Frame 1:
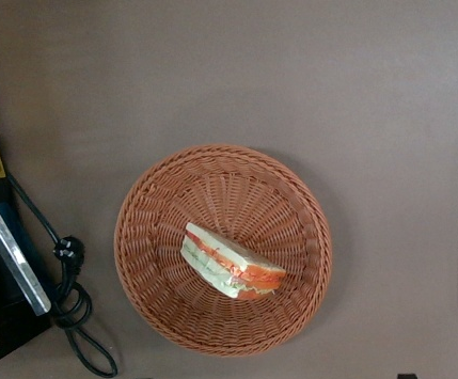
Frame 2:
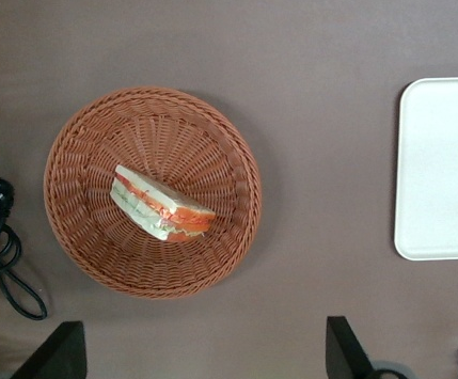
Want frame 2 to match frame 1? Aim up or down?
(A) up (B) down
(A)
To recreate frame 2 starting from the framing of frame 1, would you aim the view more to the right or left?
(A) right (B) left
(A)
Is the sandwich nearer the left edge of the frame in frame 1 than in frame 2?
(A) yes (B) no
(B)
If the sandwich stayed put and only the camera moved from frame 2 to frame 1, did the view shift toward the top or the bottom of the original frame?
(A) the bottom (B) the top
(B)
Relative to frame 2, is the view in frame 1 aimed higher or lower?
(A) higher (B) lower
(A)
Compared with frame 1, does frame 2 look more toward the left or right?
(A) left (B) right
(B)
